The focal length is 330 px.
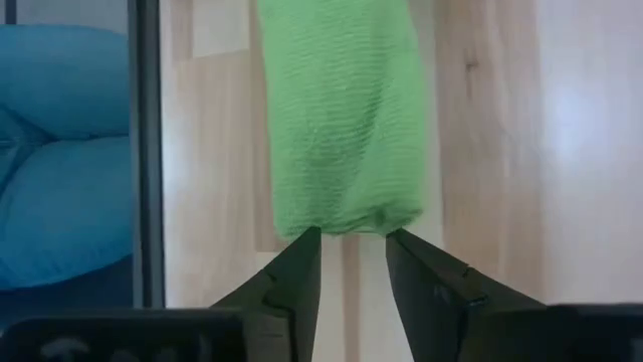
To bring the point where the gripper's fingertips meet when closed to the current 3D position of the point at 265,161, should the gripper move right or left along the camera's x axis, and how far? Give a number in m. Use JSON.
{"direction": "left", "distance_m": 0.039}

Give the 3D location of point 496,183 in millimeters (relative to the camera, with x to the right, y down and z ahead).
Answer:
(70, 0, 131)

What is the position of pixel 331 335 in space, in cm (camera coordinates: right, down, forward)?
(0.3, 7.0, 14.9)

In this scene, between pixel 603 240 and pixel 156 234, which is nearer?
pixel 603 240

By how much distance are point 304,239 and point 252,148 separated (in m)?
0.08

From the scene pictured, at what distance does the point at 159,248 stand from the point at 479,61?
0.590ft

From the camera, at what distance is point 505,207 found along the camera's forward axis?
0.13 m

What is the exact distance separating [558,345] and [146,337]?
48 mm

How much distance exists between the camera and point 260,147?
0.16 m

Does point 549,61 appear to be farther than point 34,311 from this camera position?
No

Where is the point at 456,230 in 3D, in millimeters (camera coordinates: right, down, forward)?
(55, 20, 134)

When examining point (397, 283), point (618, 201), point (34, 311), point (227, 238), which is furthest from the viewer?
point (34, 311)

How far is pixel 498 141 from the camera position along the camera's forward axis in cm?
13.1

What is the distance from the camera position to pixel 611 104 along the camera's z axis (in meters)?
0.12

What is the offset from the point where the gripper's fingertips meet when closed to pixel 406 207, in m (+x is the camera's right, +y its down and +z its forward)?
(0.019, -0.010, 0.006)

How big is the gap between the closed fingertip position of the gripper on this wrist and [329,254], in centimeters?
4.4

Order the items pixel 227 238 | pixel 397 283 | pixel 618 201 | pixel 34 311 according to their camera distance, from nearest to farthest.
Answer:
pixel 397 283 → pixel 618 201 → pixel 227 238 → pixel 34 311

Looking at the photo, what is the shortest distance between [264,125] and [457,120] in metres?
0.09

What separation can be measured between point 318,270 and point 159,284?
12.8 centimetres

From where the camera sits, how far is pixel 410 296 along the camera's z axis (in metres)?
0.08

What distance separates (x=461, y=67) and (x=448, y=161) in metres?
0.04

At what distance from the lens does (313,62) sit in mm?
127

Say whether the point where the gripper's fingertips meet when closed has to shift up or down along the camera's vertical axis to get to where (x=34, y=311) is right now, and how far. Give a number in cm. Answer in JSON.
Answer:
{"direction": "down", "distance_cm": 18.6}

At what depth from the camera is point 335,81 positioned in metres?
0.12

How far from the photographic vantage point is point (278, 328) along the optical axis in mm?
46

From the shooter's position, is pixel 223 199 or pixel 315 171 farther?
pixel 223 199

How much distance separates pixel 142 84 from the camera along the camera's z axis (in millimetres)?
179
